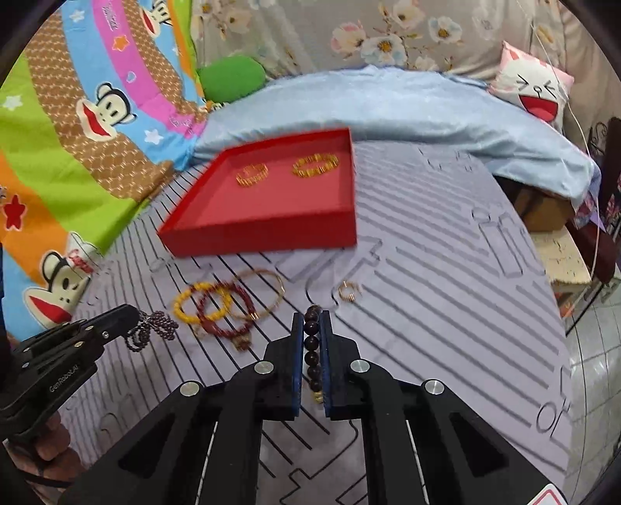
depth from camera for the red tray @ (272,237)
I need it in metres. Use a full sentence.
Relative to the camera, the red tray @ (272,237) sits at a depth of 0.244 m.
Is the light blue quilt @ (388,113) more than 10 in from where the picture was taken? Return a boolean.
true
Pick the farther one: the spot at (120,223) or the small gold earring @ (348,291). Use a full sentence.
Given the spot at (120,223) and the small gold earring @ (348,291), the farther one from the lens is the spot at (120,223).
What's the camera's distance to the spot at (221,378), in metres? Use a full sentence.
From the viewpoint of this photo, the spot at (221,378) is 0.180 m away.
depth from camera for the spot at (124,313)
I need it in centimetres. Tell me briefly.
The depth of the spot at (124,313) is 13.9 cm.
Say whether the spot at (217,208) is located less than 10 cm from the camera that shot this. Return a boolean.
false
